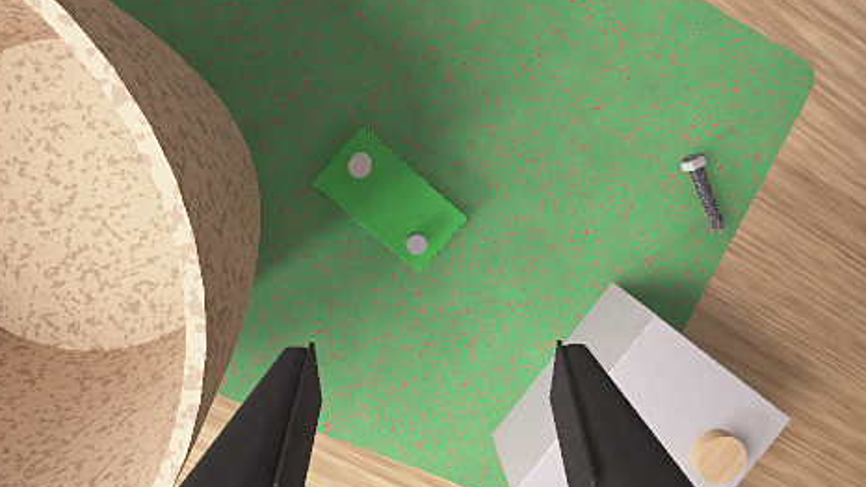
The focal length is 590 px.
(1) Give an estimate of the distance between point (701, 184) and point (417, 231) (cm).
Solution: 16.0cm
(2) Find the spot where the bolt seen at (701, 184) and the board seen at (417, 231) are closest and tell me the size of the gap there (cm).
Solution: 12.3cm
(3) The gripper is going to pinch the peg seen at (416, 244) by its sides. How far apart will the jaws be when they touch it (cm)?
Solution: 1.0cm
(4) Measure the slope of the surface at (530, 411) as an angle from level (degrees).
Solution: 90°
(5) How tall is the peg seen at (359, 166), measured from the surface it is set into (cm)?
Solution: 2.0cm
